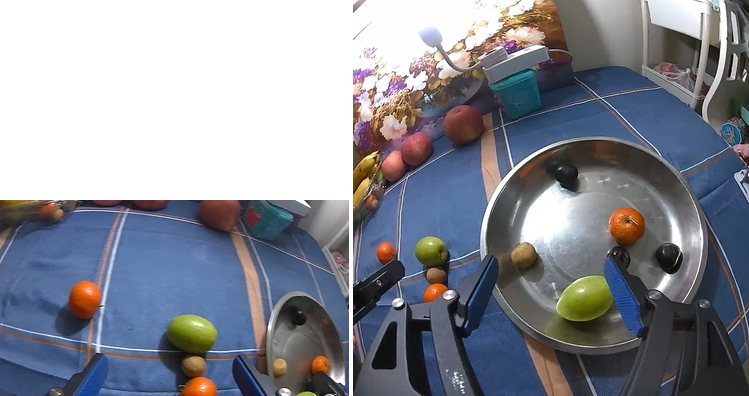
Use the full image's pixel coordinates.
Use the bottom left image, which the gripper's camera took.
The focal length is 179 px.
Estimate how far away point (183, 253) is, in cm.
25.0
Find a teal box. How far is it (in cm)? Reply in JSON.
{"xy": [267, 216], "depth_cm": 27.3}
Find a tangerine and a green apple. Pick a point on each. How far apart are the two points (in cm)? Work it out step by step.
Tangerine: pixel (198, 394), depth: about 14.4 cm
Green apple: pixel (192, 337), depth: about 16.7 cm
Gap in the image plane: about 4.9 cm
Depth gap = 16.7 - 14.4 = 2.3 cm
Total distance = sqrt(gap in the image plane^2 + depth gap^2) = sqrt(4.9^2 + 2.3^2) = 5.4 cm
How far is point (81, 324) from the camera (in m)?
0.177
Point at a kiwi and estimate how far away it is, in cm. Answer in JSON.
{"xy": [193, 366], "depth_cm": 16.3}
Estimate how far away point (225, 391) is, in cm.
17.7
